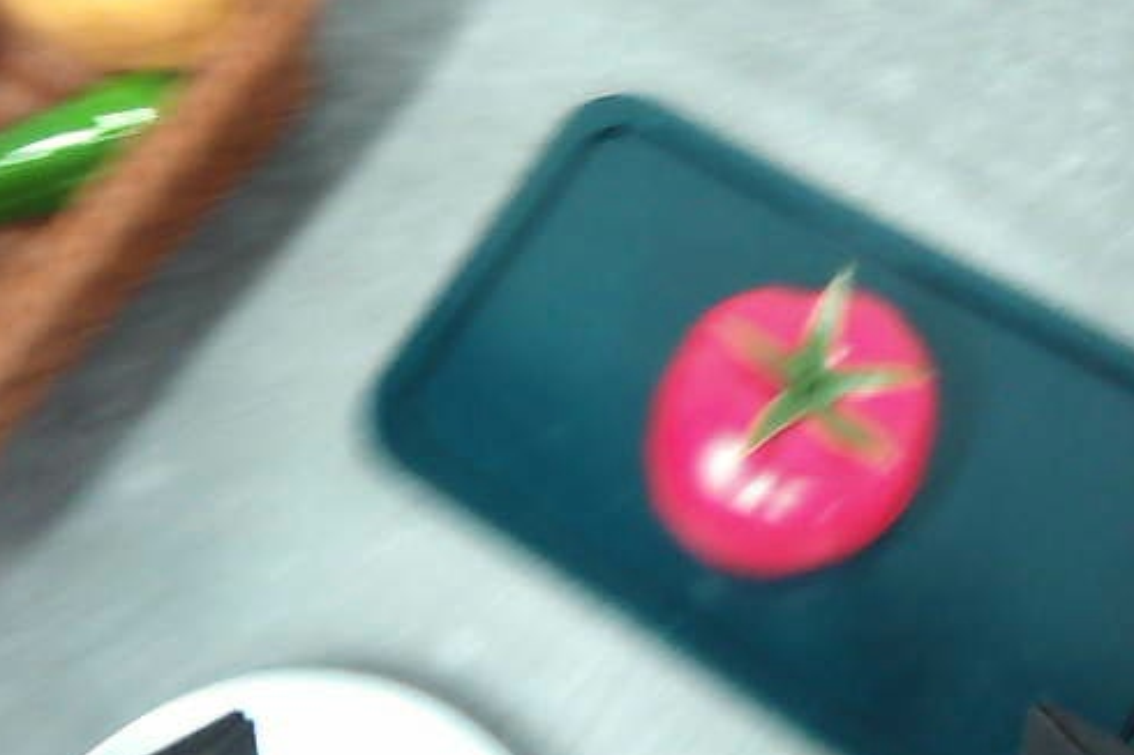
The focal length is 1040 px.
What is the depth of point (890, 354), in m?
0.279
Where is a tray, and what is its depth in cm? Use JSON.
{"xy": [578, 333], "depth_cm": 35.0}
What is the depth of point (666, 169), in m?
0.363
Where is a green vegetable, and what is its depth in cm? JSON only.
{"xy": [21, 153], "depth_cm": 34.2}
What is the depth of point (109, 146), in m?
0.342
